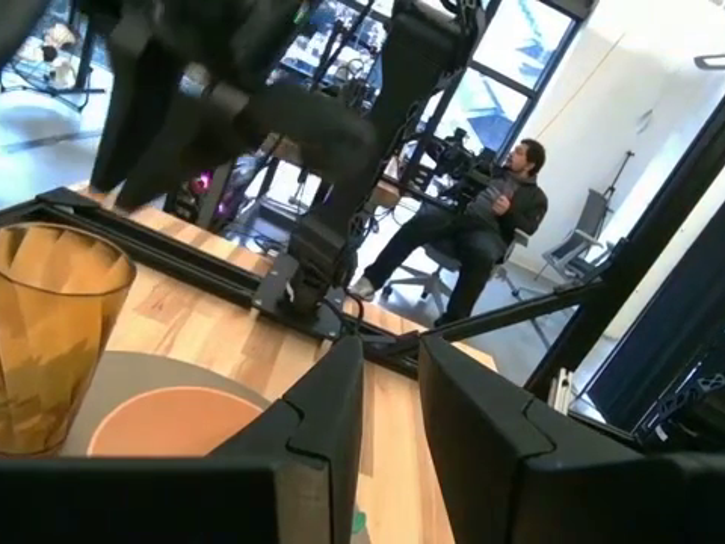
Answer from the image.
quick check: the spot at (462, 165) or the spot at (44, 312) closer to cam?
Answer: spot at (44, 312)
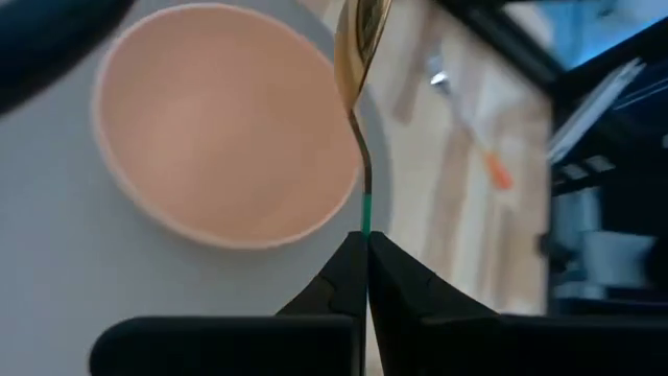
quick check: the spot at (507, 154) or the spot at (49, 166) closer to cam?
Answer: spot at (49, 166)
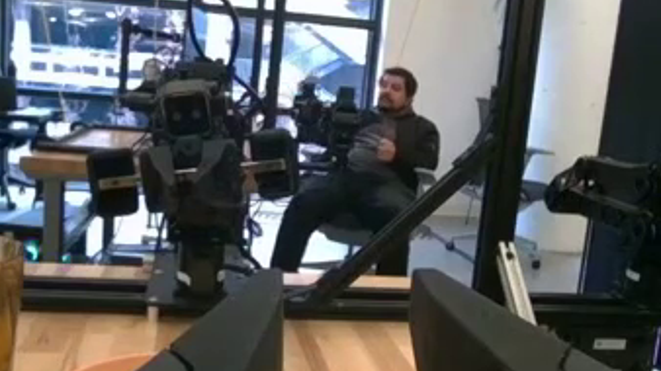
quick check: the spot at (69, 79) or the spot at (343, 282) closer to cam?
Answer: spot at (343, 282)
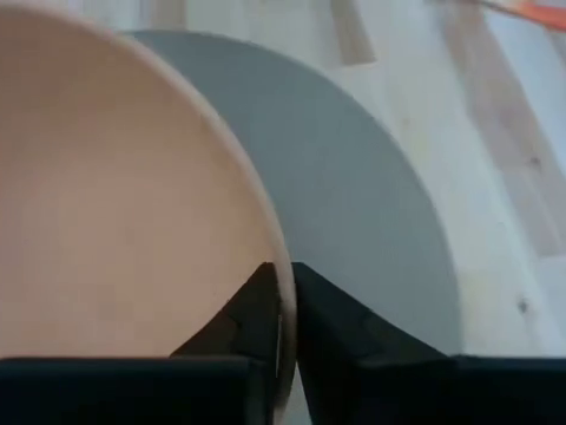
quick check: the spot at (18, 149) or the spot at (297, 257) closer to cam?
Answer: spot at (18, 149)
